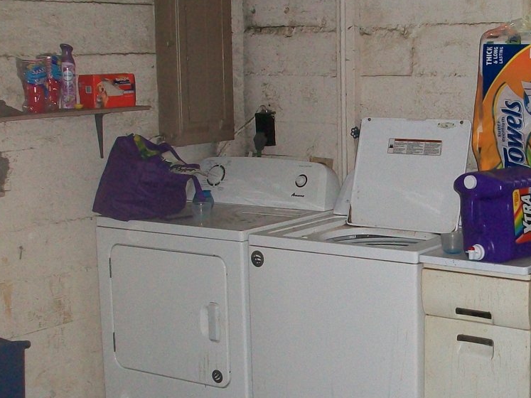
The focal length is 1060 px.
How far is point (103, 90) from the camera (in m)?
3.937
